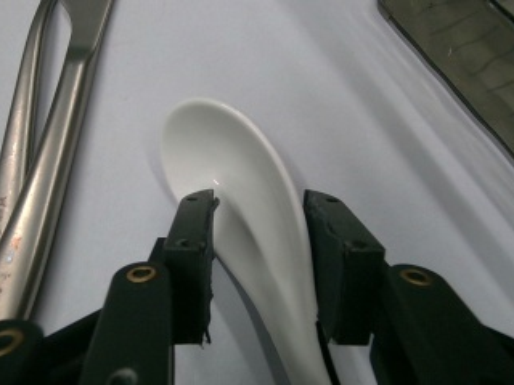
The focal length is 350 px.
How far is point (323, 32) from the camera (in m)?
0.135
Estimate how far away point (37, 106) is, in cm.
12.9
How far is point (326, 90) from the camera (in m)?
0.126
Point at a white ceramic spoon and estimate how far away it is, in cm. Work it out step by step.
Location: (219, 156)
Edge pixels: (224, 262), (302, 214)
Size in the image = sqrt((302 - 224)^2 + (262 - 214)^2) = 92 px
Real size: about 2.4 cm
Distance = focal length * real size / size in the image = 350 * 2.4 / 92 = 9.1 cm
